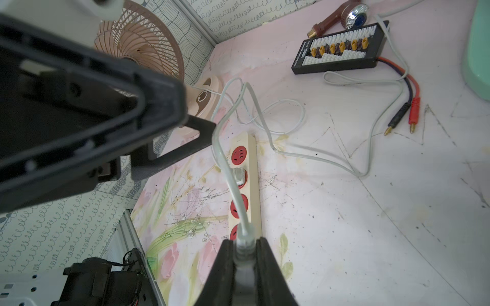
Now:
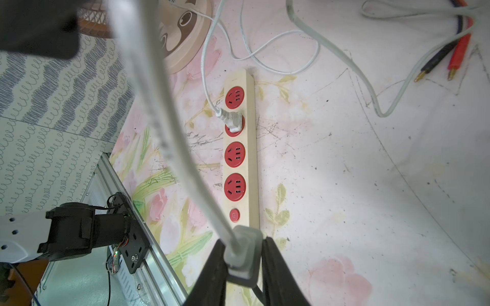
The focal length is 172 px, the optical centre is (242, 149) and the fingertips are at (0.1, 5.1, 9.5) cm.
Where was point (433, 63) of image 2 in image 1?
[395, 120]
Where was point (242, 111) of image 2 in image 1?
[245, 166]
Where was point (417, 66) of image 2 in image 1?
[383, 123]
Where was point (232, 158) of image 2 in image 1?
[237, 210]
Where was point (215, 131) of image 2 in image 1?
[224, 184]
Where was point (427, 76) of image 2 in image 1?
[394, 130]
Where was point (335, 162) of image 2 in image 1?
[329, 210]
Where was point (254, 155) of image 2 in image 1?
[258, 206]
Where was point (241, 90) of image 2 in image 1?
[244, 149]
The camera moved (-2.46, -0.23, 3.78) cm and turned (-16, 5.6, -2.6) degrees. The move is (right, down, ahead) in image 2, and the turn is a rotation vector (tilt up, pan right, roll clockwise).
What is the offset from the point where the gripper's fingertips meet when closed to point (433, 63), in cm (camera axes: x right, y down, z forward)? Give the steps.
Match in image 1: (395, 120)
Lens distortion: small
With the camera's turn undone = (395, 120) rotated by (16, -5.6, 2.6) degrees = (380, 78)
Shift in x = 380 - 433 = -53 px
Pixels from centre = 380 - 242 = 138 px
Depth = (focal length · move right - pixels from centre · move ahead) / shift = (172 · (-2.46) - 138 · 3.78) / (-53) = (-423.12 - 521.64) / (-53) = -944.76 / (-53) = 17.8 cm
Right of the camera ≈ 19.9 cm
Down from the camera ≈ -8.3 cm
Offset = (right, down, depth) - fingertips = (19.9, -8.3, 17.8) - (0.1, 5.1, 9.5) = (19.8, -13.4, 8.3) cm
If I closed now, would that point be between the fingertips? no
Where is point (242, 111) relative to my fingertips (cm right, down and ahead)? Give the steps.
Match in image 1: (245, 166)
Lens distortion: small
With the camera's turn undone = (245, 166) rotated by (16, -5.6, 2.6) degrees = (228, 117)
Shift in x = 228 - 242 = -14 px
Pixels from centre = 228 - 242 = -14 px
Depth = (focal length · move right - pixels from centre · move ahead) / shift = (172 · (-2.46) - (-14) · 3.78) / (-14) = (-423.12 - (-52.92)) / (-14) = -370.2 / (-14) = 26.4 cm
Right of the camera ≈ 0.0 cm
Down from the camera ≈ -5.4 cm
Offset = (right, down, depth) - fingertips = (0.0, -5.4, 26.4) - (0.1, 5.1, 9.5) = (-0.1, -10.5, 16.9) cm
If I closed now, would that point be between the fingertips? no
